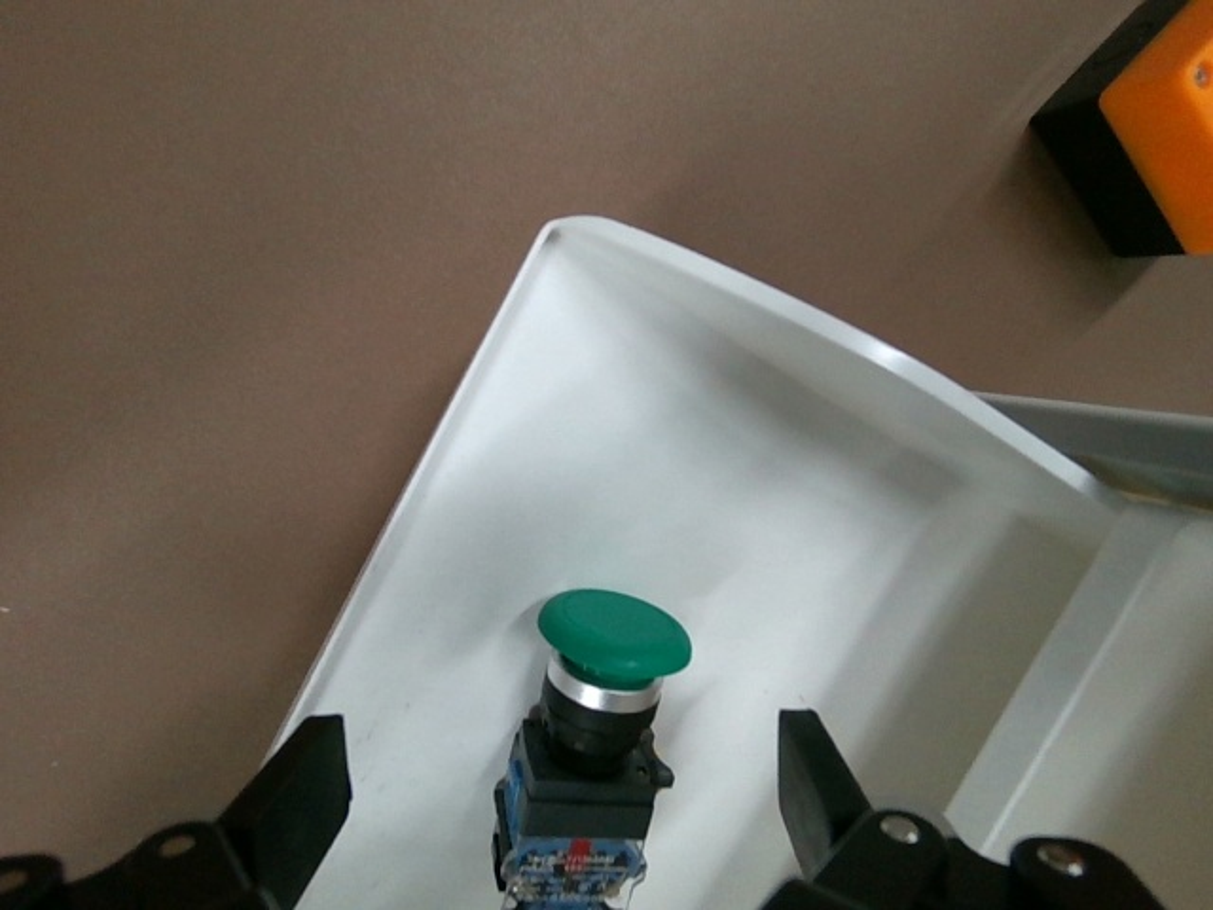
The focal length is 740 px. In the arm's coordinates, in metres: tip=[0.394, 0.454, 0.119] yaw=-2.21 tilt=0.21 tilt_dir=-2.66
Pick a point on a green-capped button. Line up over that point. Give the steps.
Green-capped button: at (616, 643)
Going straight down, the gripper lands at: (557, 706)
Error right in the image ≈ 0.014 m
Error up in the image ≈ 0.015 m
Image right, in the arm's axes = (cos(yaw), sin(yaw)) = (cos(-2.21), sin(-2.21)) = (-0.597, -0.803)
Image up, in the arm's axes = (-sin(yaw), cos(yaw)) = (0.803, -0.597)
Move = error right × image right + error up × image up = 0.014 × (-0.597, -0.803) + 0.015 × (0.803, -0.597) = (0.004, -0.020) m
New position = tip + move = (0.394, 0.454) + (0.004, -0.020) = (0.398, 0.434) m
Distance to move = √(0.004² + (-0.020)²) = 0.02040 m
Lined up before moving (within 0.02 m)? 0.02040 ≥ 0.02, so no
